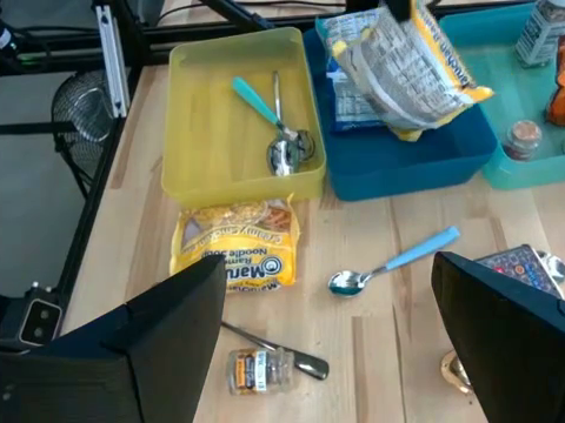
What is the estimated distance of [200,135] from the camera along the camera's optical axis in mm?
542

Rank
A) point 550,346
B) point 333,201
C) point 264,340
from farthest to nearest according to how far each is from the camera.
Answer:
point 333,201 > point 264,340 > point 550,346

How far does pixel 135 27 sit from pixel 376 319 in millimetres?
539

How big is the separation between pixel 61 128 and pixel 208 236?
43.47 inches

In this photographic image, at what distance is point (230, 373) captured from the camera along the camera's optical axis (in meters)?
0.35

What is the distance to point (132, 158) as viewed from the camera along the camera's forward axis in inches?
21.36

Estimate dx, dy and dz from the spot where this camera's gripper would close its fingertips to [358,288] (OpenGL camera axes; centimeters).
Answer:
(6.3, -6.3, -28.8)

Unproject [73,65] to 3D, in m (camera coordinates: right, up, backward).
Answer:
(-0.350, 0.246, -0.655)

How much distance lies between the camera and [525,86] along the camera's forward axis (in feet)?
1.68

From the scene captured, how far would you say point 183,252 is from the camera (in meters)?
0.41

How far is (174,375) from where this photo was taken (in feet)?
0.25

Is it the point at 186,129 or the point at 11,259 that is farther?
the point at 11,259

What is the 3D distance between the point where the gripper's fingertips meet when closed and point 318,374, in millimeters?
298

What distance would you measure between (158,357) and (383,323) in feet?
1.16

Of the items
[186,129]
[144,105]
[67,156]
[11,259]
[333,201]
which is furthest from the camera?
[11,259]

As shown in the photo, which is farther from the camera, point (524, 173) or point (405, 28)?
point (524, 173)

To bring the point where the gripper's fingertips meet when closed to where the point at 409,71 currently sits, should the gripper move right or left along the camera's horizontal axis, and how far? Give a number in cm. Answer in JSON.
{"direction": "right", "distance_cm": 10.2}

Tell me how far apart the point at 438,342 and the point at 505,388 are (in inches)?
12.85

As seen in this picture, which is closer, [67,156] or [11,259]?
[67,156]

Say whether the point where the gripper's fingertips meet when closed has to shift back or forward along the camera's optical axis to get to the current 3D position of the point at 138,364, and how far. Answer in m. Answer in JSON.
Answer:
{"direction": "back", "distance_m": 0.046}

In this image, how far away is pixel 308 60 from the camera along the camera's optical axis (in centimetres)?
54.6

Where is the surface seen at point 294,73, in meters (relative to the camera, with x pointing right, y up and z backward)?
(0.019, 0.206, -0.568)

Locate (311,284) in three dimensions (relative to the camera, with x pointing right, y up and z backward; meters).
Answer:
(0.032, -0.080, -0.418)

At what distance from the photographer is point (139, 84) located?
0.62 metres

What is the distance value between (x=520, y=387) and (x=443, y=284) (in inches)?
1.51

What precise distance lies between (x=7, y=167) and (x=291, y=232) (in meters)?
1.81

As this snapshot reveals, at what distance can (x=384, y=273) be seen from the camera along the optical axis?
0.41 meters
